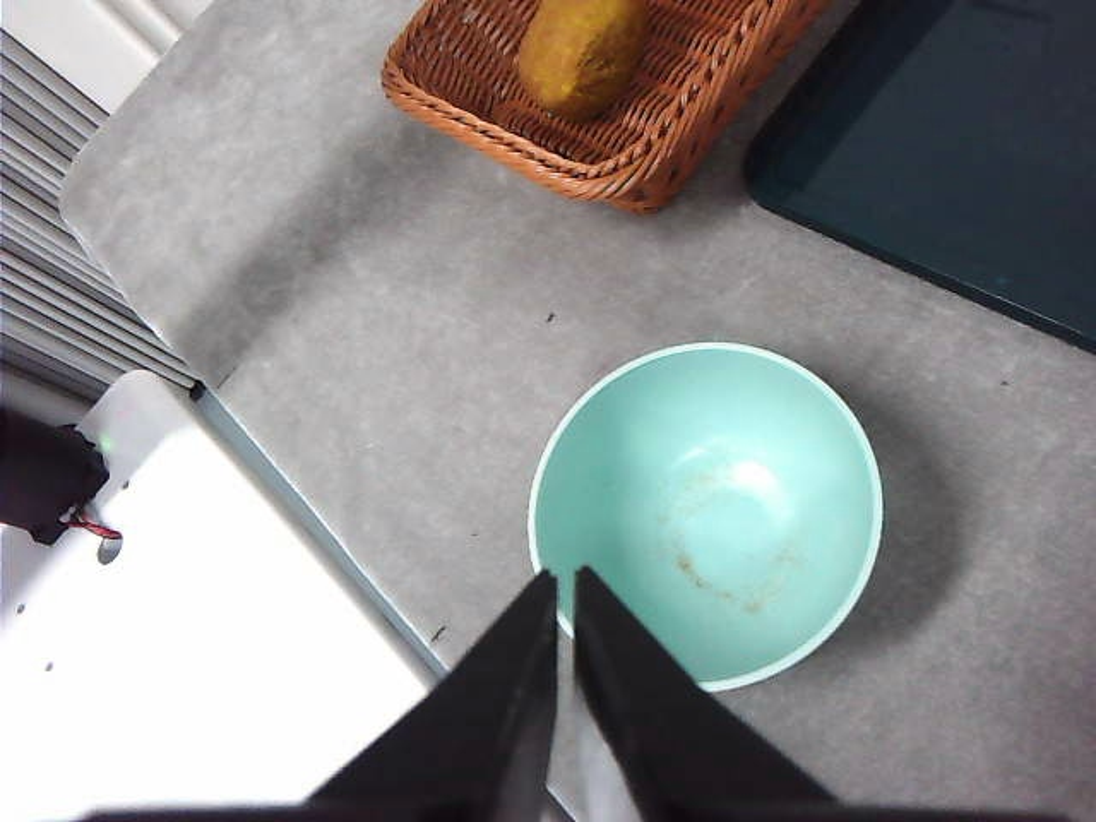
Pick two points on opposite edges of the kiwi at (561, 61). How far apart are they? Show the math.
Actual span ~ 6.0 cm
Opposite edges: (519, 61), (637, 61)
Span in pixels = 637 - 519 = 118 px
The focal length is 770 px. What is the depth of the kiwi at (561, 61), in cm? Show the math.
Depth = focal length * actual span / span in pixels = 770 * 6.0 / 118 = 39.2 cm
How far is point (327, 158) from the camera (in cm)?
49.9
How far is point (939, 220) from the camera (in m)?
0.32
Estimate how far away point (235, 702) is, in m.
0.37
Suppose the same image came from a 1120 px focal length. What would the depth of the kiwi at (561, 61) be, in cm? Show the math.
Depth = focal length * actual span / span in pixels = 1120 * 6.0 / 118 = 56.9 cm
